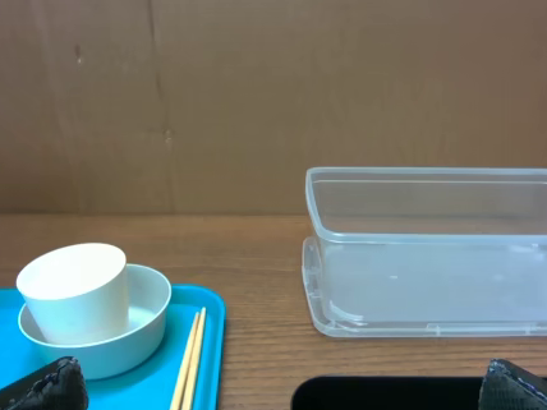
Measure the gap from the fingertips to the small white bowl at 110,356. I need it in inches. 10.7 in
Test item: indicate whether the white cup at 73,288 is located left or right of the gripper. Left
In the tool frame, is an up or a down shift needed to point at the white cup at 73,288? Down
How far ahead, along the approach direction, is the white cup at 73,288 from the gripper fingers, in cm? 18.7 cm
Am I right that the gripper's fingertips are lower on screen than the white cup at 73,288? Yes
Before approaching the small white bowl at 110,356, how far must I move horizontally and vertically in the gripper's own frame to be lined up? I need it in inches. 5.3 in left and 6.1 in down
